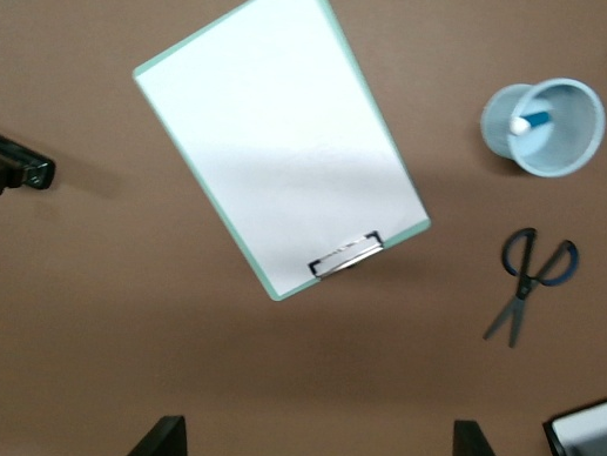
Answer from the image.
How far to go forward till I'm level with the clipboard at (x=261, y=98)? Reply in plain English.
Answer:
Approximately 0.368 m.
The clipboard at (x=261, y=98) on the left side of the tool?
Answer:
yes
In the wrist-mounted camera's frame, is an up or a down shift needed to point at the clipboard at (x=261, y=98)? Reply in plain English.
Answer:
Looks like up.
